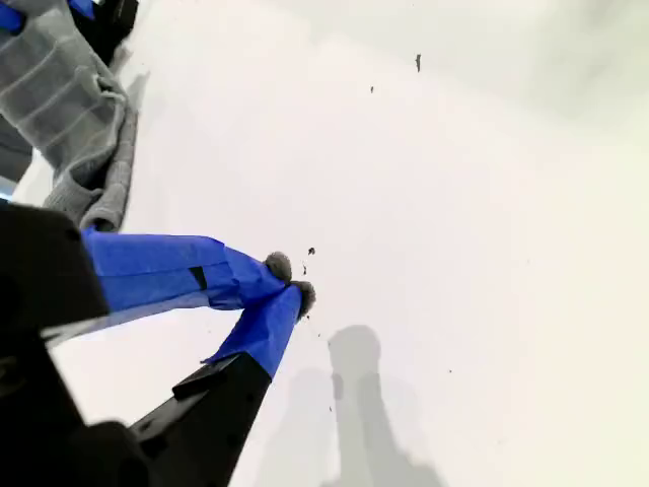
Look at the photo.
Where along the depth axis is the point at (356,32), counting from the camera in m? Answer in a sentence.
The point at (356,32) has a depth from the camera of 0.235m.
how far away is the point at (219,233) from the camera in this shot
Give it in m. Answer in a sentence.
The point at (219,233) lies at roughly 0.248m from the camera.
Taking the point at (528,472) as the reference, how far behind it is the point at (317,66) in depth in m? Answer in a sentence.
The offset in depth of the point at (317,66) relative to the point at (528,472) is 0.134m.
Depth estimate for the point at (421,65), please. Give it in m. Answer in a sentence.
Measured from the camera, the point at (421,65) is 0.193m away.
